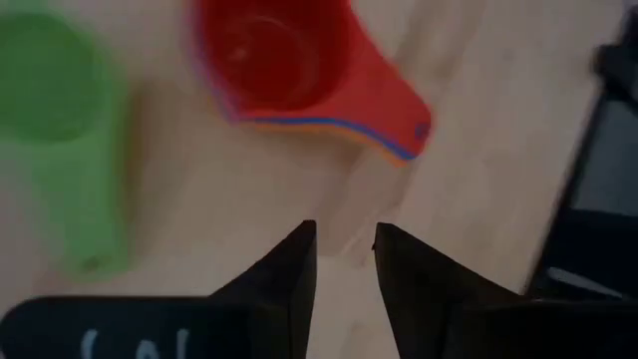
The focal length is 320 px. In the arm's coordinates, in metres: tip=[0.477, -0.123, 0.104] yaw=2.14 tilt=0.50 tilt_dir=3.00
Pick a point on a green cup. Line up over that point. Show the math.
Green cup: at (63, 93)
Where the gripper would land: (281, 215)
Gap right in the picture: about -0.112 m
Gap up in the picture: about 0.064 m
Picture right, in the arm's axes = (cos(yaw), sin(yaw)) = (cos(2.14), sin(2.14)) = (-0.539, 0.842)
Picture up, in the arm's axes = (-sin(yaw), cos(yaw)) = (-0.842, -0.539)
Move = gap right * picture right + gap up * picture up = -0.112 * (-0.539, 0.842) + 0.064 * (-0.842, -0.539) = (0.006, -0.129) m
Goal = tip + move = (0.477, -0.123) + (0.006, -0.129) = (0.483, -0.252) m
Distance to move = sqrt(0.006^2 + (-0.129)^2) = 0.129 m
Lined up to begin with (within 0.02 m)? 0.129 >= 0.02, so no
